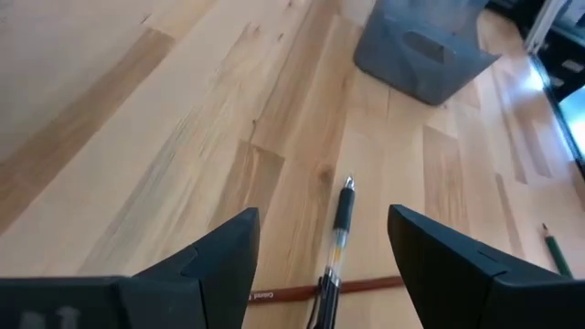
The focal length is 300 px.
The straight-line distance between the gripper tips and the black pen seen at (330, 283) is 4.0 inches.
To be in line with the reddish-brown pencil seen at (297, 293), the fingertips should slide 0.4 inches to the left.
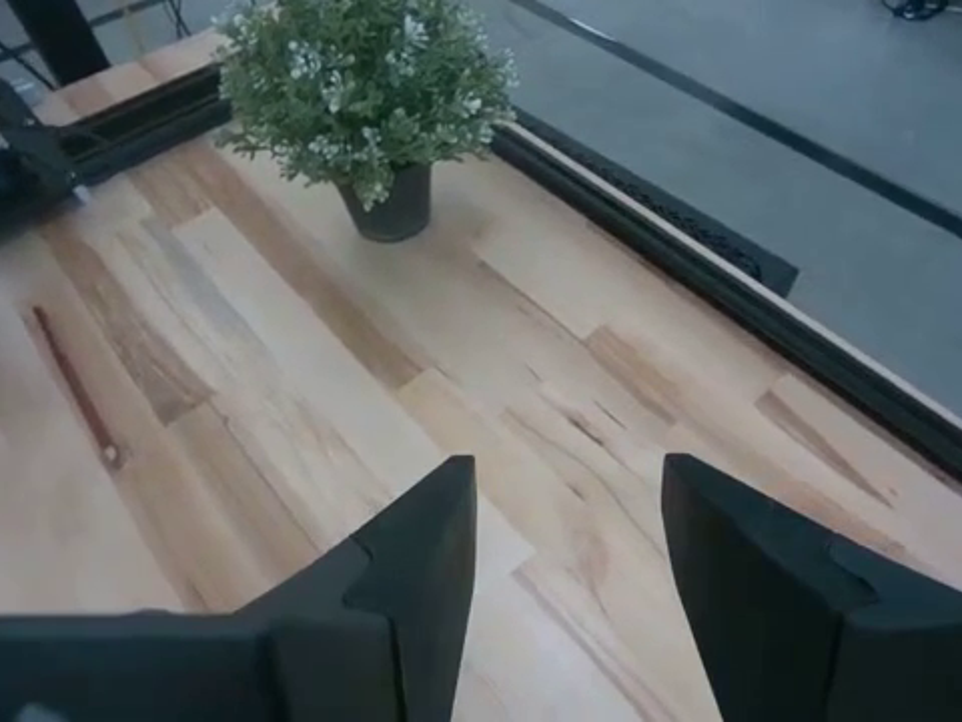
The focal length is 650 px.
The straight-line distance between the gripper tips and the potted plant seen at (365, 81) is 14.0 inches.
